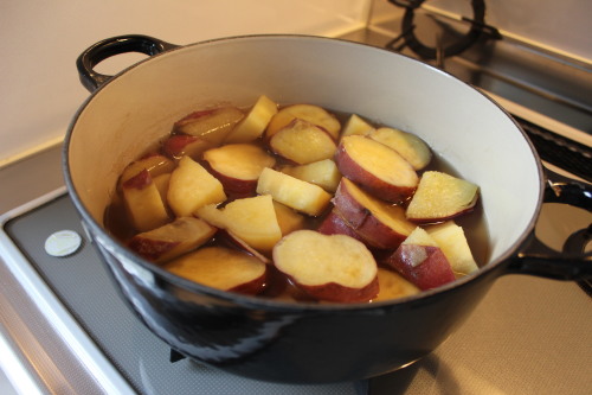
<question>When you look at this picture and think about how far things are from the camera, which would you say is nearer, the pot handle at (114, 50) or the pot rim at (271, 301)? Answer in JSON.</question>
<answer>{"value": "pot rim"}</answer>
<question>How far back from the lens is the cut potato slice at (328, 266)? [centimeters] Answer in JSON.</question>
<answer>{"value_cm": 40.6}</answer>
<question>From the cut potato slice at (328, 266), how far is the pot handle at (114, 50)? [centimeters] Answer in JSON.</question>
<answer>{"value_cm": 18.9}</answer>
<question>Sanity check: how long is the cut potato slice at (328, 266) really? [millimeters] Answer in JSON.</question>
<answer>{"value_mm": 58}</answer>
